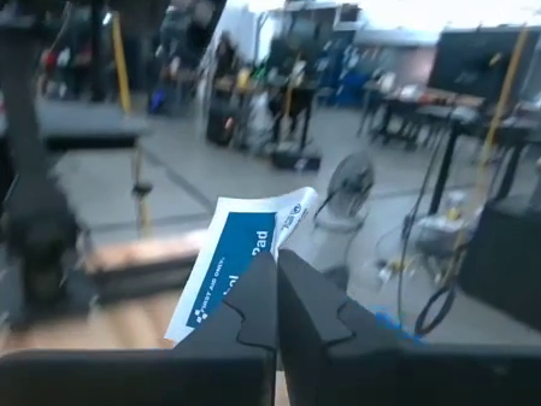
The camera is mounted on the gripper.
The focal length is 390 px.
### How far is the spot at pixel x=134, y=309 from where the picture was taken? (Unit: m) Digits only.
0.535

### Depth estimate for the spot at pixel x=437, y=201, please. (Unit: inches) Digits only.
125.8

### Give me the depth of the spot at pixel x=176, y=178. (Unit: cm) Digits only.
374.1

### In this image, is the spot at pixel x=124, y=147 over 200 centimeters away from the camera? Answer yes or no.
No

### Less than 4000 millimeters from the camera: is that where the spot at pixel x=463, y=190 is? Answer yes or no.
Yes

